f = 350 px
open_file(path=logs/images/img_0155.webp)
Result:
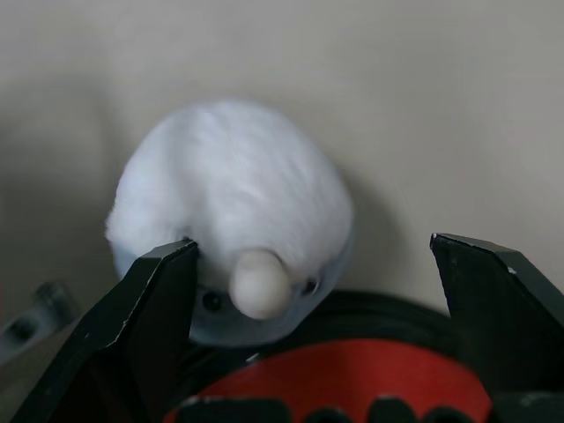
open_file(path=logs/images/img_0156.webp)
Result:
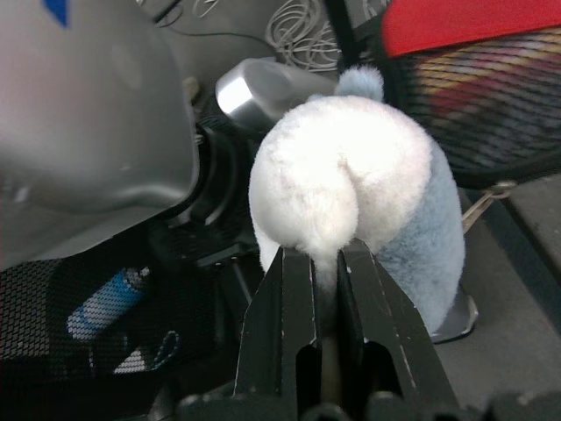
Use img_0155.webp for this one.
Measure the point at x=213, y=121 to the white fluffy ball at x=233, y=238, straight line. 40 mm or so.
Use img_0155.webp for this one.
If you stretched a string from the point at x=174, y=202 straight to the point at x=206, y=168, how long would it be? I get 14 mm.
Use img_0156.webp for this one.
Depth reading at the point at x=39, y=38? Around 118 mm.
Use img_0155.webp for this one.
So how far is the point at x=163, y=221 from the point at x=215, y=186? Best guess: 18 mm.
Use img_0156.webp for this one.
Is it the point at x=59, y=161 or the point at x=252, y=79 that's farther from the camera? I'd go with the point at x=252, y=79.
